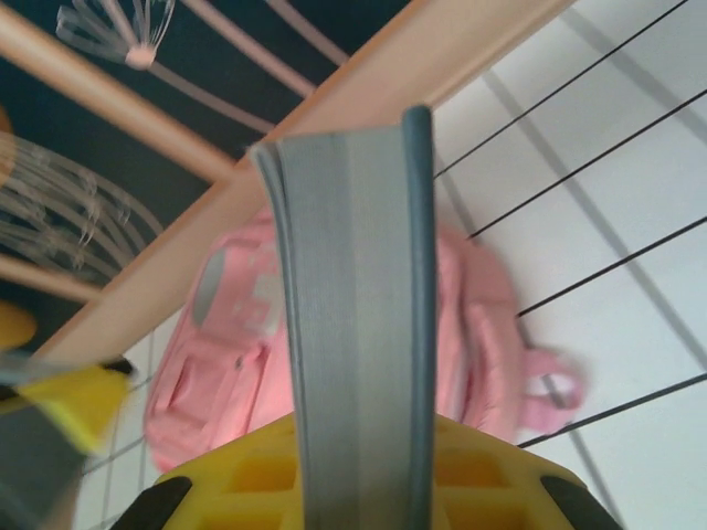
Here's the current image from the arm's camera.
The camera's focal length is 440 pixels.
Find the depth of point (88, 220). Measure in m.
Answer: ~0.618 meters
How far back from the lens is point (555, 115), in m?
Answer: ~0.442 meters
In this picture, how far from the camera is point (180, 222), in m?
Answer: ~0.652 meters
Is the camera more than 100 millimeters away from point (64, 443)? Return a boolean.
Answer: true
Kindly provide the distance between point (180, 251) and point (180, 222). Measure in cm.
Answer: ~6.2 centimeters
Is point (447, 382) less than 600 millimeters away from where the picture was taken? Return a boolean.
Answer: true
